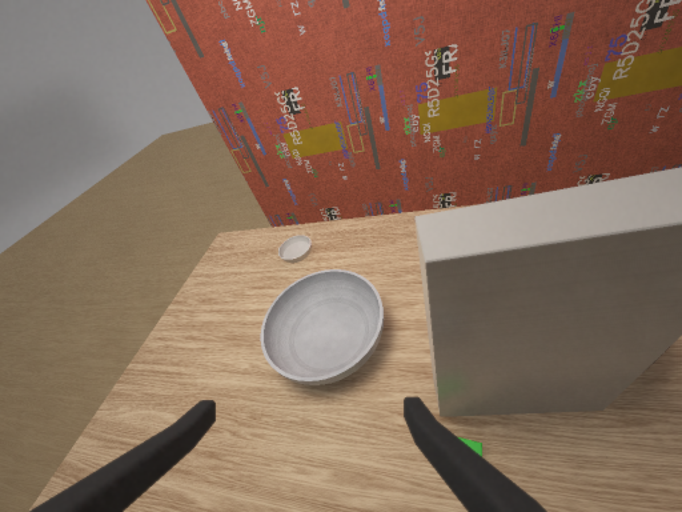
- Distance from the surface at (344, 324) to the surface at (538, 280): 31 cm
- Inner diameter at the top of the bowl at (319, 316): 17 cm
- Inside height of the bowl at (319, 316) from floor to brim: 4 cm
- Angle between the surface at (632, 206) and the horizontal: 0 degrees
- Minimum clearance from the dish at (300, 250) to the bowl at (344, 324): 10 cm
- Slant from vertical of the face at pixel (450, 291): 0 degrees
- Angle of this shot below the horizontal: 42 degrees
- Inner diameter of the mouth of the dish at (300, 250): 7 cm
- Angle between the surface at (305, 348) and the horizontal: 0 degrees
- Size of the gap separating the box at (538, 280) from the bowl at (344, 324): 7 cm
